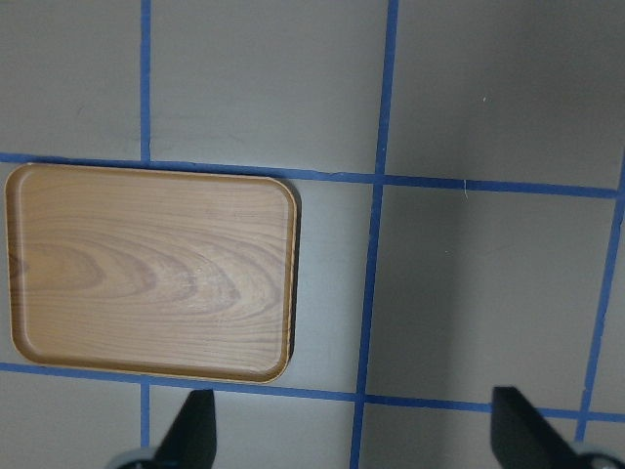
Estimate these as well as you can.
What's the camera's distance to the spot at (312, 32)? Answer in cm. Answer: 44.5 cm
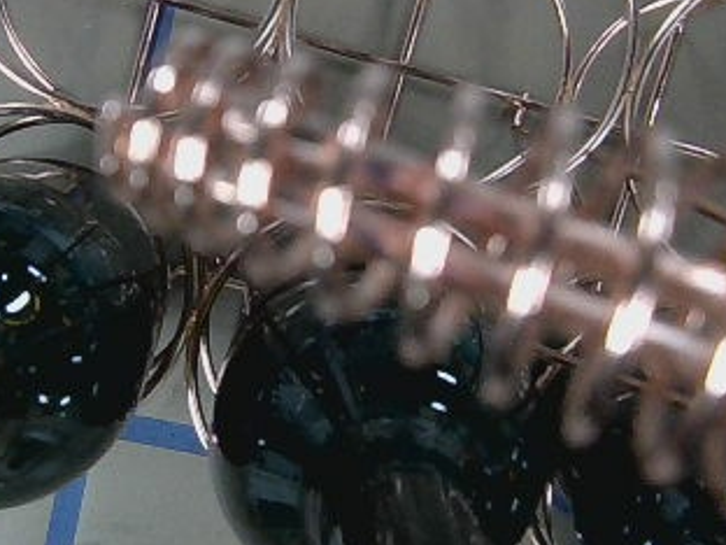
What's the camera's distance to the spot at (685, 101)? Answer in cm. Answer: 38.7 cm
